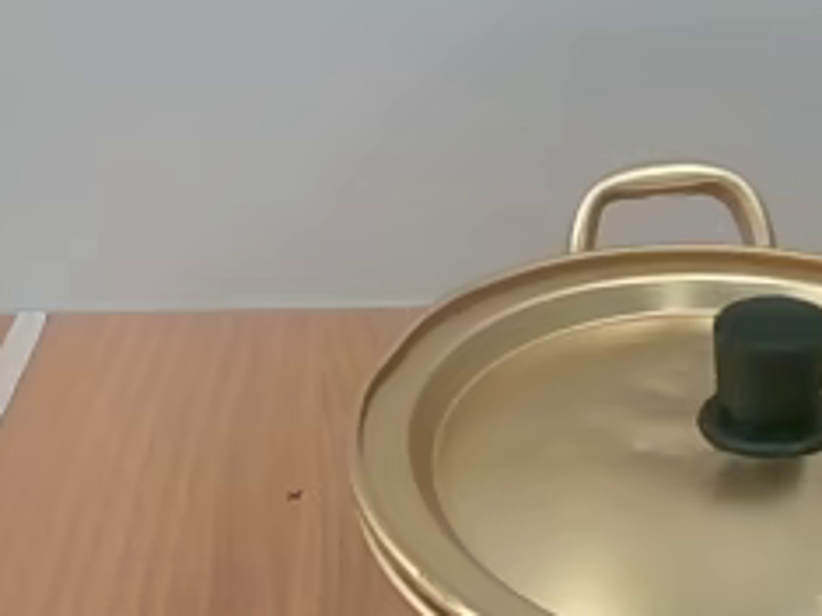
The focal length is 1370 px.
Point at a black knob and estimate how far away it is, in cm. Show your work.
Pixel: (767, 407)
Edge pixels: (769, 299), (769, 456)
Span in the image = 456 - 299 = 157 px
Actual span ≈ 3.1 cm
Distance = focal length * actual span / span in the image = 1370 * 3.1 / 157 = 27.1 cm
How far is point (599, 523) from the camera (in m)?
0.259
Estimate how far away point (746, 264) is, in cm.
34.2
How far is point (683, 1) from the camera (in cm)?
43.1
